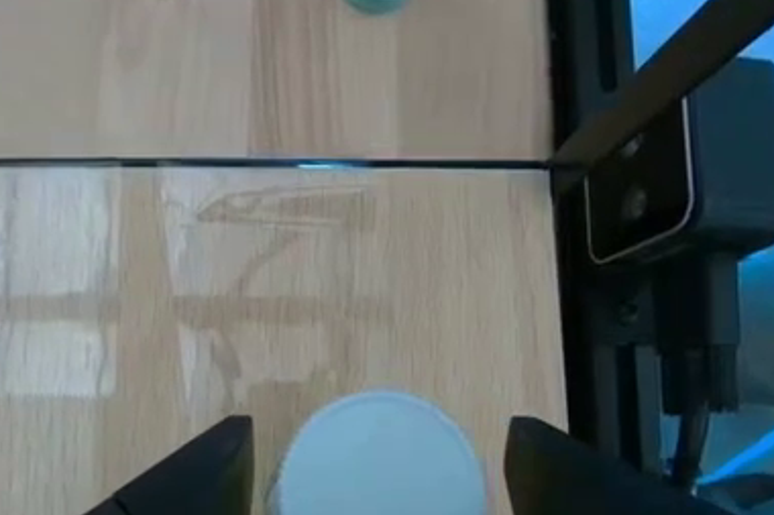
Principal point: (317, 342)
xyz of the small bottle relative to the camera, in centimeters, axes x forward, y right, z up. Answer: 21.6, 2.1, 11.2
